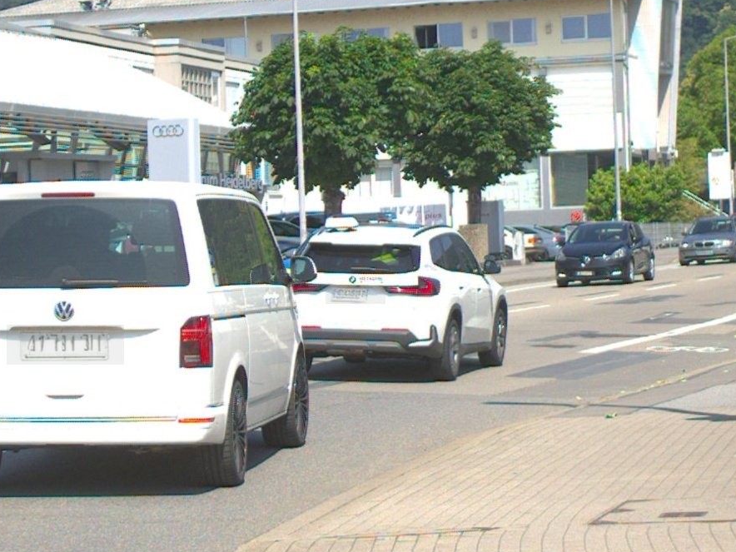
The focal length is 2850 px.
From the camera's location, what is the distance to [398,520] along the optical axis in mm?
16028

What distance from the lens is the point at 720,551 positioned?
13279 mm

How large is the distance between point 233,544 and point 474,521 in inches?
52.6

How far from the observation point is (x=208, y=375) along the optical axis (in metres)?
17.2

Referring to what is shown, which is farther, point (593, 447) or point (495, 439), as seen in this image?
point (495, 439)

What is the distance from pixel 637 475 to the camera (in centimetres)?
1803

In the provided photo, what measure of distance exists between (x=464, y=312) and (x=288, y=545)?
1400 cm

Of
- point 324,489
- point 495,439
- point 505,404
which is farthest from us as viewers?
point 505,404

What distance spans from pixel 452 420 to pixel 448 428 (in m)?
0.96

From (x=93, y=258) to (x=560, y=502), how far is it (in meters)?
3.16

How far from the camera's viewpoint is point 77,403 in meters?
17.1

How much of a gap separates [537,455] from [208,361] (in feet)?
12.7

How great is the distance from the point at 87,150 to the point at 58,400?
182 feet

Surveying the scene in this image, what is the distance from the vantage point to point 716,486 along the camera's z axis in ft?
55.8

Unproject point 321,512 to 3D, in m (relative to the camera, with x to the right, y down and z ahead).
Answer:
(-0.27, 1.39, 16.86)

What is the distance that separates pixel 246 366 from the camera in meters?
17.6

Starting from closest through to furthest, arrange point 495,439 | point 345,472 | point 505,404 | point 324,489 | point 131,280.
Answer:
1. point 131,280
2. point 324,489
3. point 345,472
4. point 495,439
5. point 505,404

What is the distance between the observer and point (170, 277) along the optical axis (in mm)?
17154

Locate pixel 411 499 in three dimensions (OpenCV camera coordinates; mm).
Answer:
(265, 1354, 17388)

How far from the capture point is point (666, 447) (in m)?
20.0

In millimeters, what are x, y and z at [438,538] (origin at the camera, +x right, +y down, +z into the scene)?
(371, 1372, 15084)

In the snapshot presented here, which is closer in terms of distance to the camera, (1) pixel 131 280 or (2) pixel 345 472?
(1) pixel 131 280

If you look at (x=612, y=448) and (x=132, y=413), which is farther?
(x=612, y=448)
